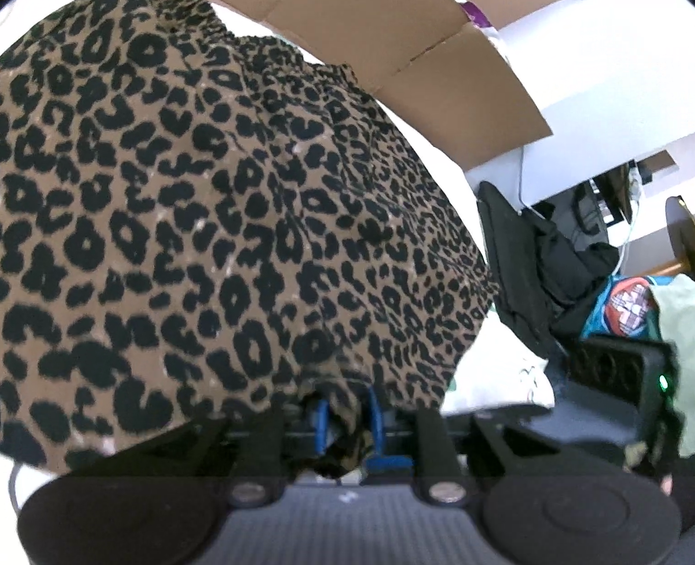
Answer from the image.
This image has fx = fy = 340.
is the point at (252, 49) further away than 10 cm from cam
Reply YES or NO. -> YES.
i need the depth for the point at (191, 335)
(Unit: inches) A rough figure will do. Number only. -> 6
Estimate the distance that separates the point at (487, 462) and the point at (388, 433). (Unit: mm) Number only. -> 30
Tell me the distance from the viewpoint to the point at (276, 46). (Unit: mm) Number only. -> 256
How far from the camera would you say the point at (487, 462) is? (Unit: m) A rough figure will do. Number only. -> 0.07
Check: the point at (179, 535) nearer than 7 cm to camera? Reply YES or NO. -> YES.
